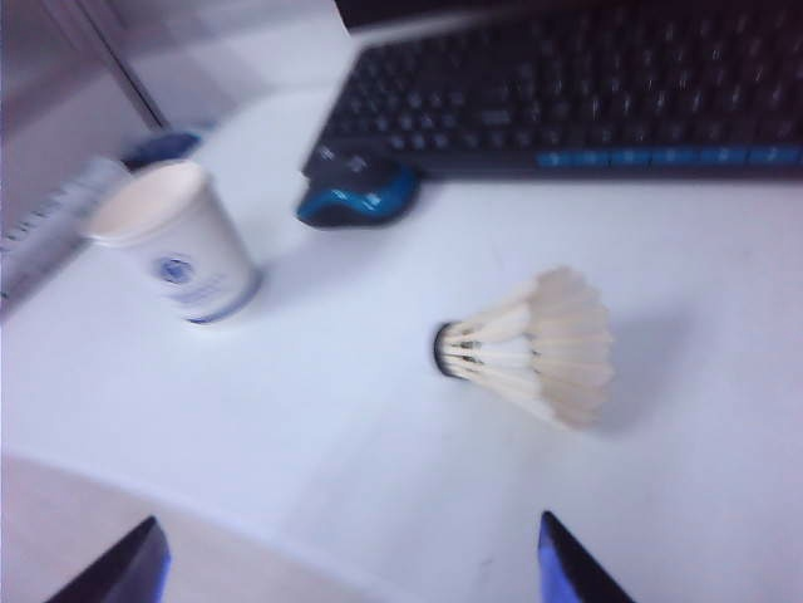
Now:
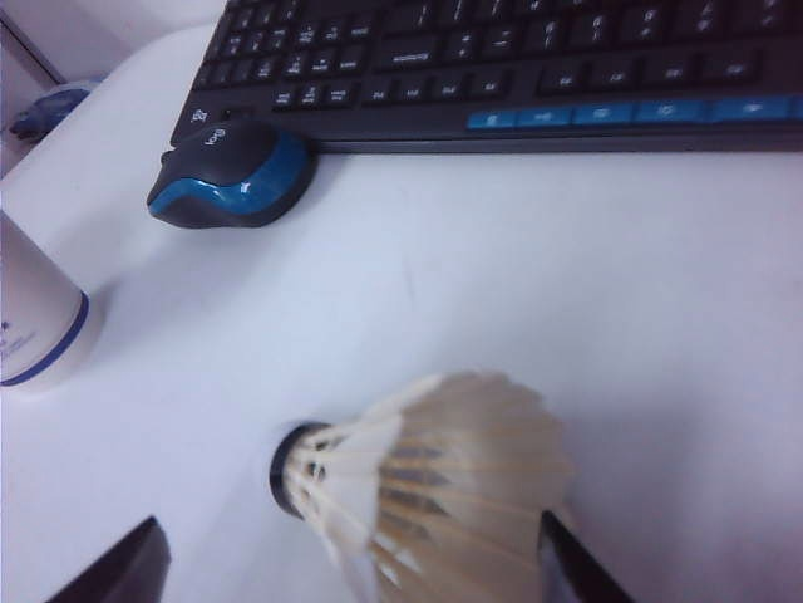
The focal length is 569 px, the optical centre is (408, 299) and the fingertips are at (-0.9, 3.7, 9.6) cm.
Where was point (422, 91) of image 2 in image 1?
[505, 142]
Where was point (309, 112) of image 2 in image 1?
[418, 153]
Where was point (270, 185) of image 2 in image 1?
[395, 199]
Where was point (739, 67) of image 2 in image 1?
[716, 132]
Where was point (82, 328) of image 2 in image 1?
[258, 290]
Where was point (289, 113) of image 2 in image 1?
[402, 154]
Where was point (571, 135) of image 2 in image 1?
[609, 171]
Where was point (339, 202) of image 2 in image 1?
[440, 213]
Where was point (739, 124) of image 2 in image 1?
[716, 167]
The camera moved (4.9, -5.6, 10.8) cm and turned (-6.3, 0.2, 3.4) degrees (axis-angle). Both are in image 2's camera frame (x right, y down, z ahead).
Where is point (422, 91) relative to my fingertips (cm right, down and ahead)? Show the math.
Same point in image 1: (505, 142)
Lens distortion: small
Without the rotation = (505, 142) rotated by (6.3, -0.2, -3.4) degrees = (495, 67)
Shift in x = 495 - 422 = 73 px
Pixels from centre = 495 - 408 = 87 px
Depth = (focal length * move right - pixels from centre * move ahead) / shift = (569 * 4.9 - 87 * 10.8) / 73 = (2788.1 - 939.6) / 73 = 1848.5 / 73 = 25.3 cm
Right of the camera = (x - centre x) * depth / focal length = (422 - 408) * 25.3 / 569 = 0.6 cm
Down from the camera = (y - centre y) * depth / focal length = (91 - 299) * 25.3 / 569 = -9.2 cm
Offset = (right, down, depth) - fingertips = (0.6, -9.2, 25.3) - (-0.9, 3.7, 9.6) = (1.5, -12.9, 15.7) cm
If I closed now, would that point be between the fingertips? no
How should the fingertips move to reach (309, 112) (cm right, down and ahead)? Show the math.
Same point in image 1: (418, 153)
Lens distortion: small
Without the rotation = (418, 153) rotated by (6.3, -0.2, -3.4) degrees = (405, 84)
Shift in x = 405 - 309 = 96 px
Pixels from centre = 405 - 408 = -3 px
Depth = (focal length * move right - pixels from centre * move ahead) / shift = (569 * 4.9 - (-3) * 10.8) / 96 = (2788.1 - (-32.4)) / 96 = 2820.5 / 96 = 29.4 cm
Right of the camera = (x - centre x) * depth / focal length = (309 - 408) * 29.4 / 569 = -5.1 cm
Down from the camera = (y - centre y) * depth / focal length = (112 - 299) * 29.4 / 569 = -9.7 cm
Offset = (right, down, depth) - fingertips = (-5.1, -9.7, 29.4) - (-0.9, 3.7, 9.6) = (-4.2, -13.4, 19.8) cm
If I closed now, would that point be between the fingertips? no
